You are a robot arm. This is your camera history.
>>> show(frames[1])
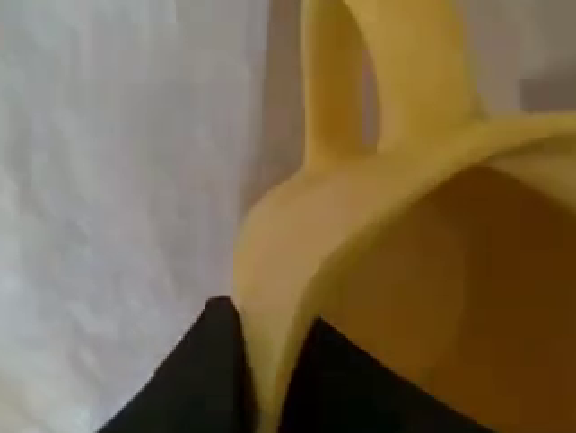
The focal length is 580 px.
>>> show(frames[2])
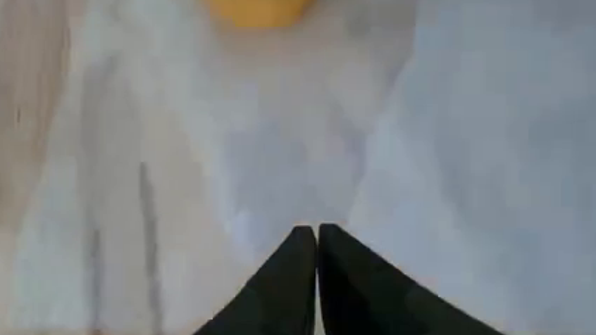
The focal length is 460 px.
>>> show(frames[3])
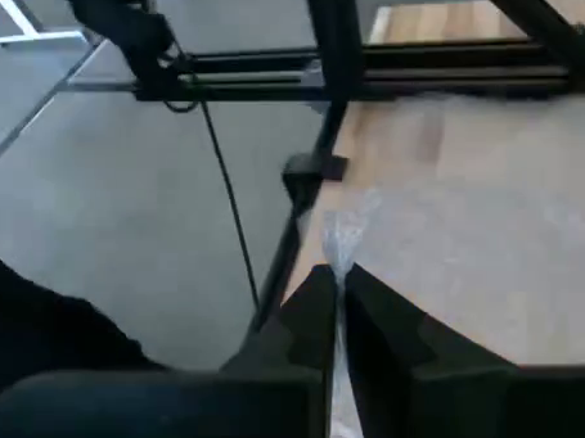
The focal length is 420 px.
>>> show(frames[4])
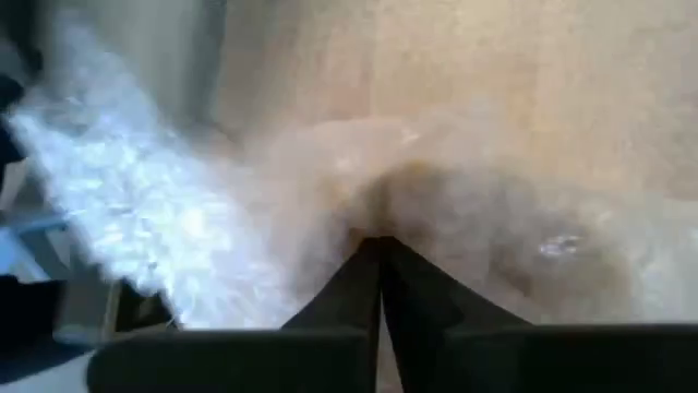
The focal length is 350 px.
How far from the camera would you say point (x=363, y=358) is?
3.5 cm
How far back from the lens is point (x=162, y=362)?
3.4 cm
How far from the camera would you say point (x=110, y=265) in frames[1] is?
20.2 cm
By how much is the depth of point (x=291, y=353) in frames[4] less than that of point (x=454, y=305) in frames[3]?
26.2 cm
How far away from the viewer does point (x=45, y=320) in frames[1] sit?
19.9 cm
